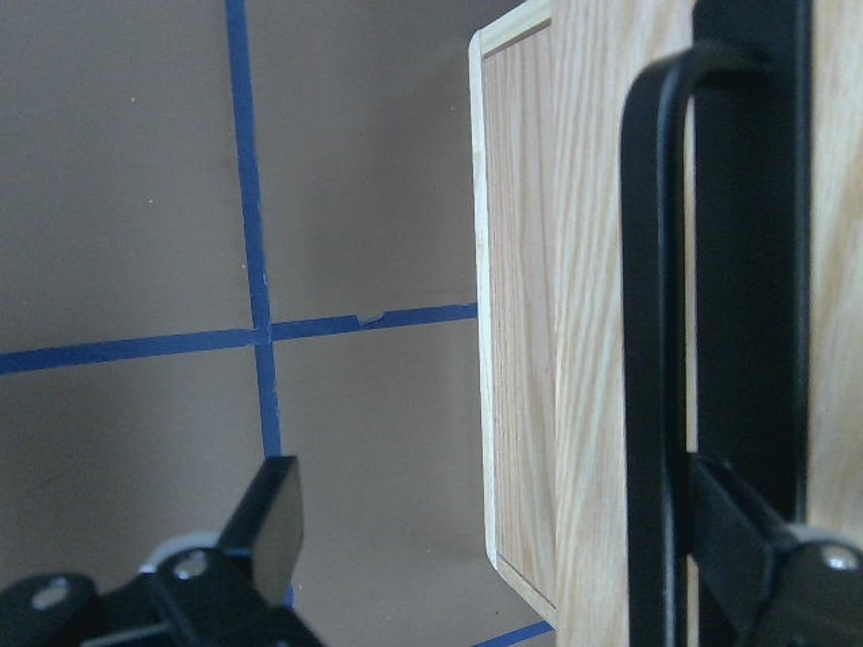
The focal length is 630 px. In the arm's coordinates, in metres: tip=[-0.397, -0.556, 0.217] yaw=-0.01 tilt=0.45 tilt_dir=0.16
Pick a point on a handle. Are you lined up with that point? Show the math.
Handle: at (647, 339)
Spot straight below the gripper: (303, 344)
Gap right in the image ≈ 0.024 m
Gap up in the image ≈ 0.036 m
Image right, in the arm's axes = (cos(yaw), sin(yaw)) = (cos(-0.01), sin(-0.01)) = (1.000, -0.010)
Image up, in the arm's axes = (-sin(yaw), cos(yaw)) = (0.010, 1.000)
Move = gap right × image right + gap up × image up = 0.024 × (1.000, -0.010) + 0.036 × (0.010, 1.000) = (0.024, 0.036) m
Target = tip + move = (-0.397, -0.556) + (0.024, 0.036) = (-0.373, -0.520) m
Distance to move = √(0.024² + 0.036²) = 0.043 m
Lined up (within 0.02 m)? 0.043 ≥ 0.02, so no
